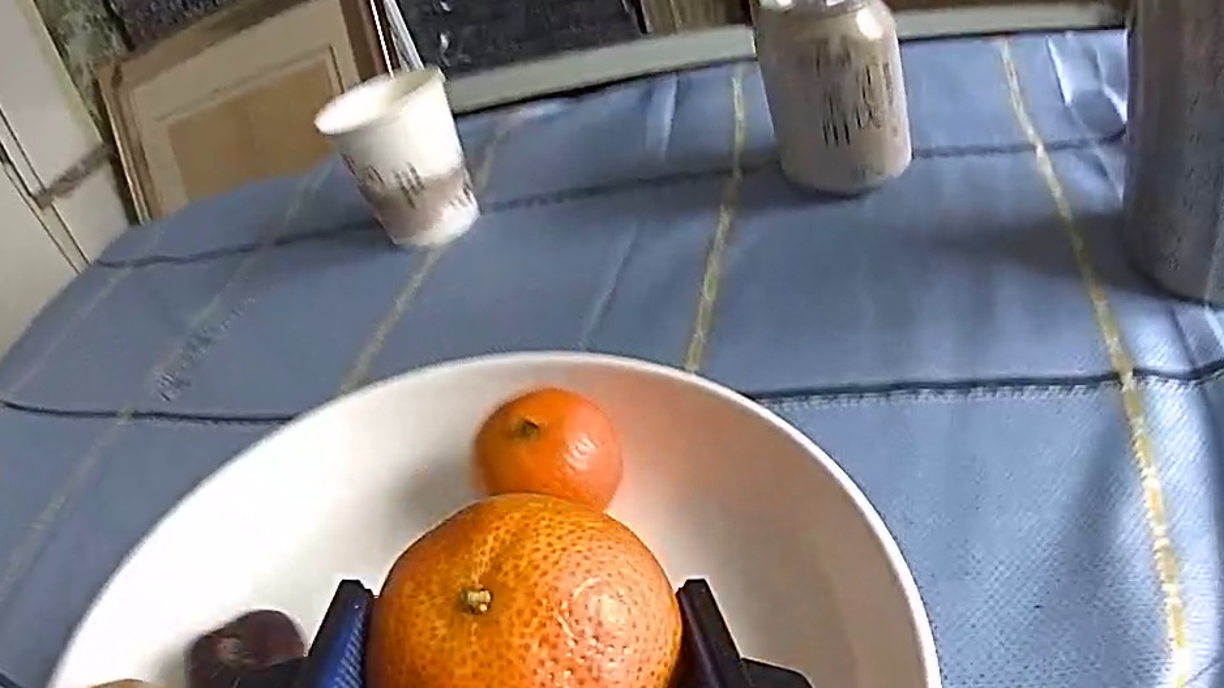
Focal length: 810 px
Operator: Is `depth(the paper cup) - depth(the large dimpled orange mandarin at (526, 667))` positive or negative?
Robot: Positive.
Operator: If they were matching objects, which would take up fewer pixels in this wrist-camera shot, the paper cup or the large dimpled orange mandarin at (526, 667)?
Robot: The paper cup.
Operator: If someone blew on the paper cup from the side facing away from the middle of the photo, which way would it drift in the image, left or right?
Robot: Right.
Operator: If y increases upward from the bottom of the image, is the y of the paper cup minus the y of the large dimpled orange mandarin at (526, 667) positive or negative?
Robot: Positive.
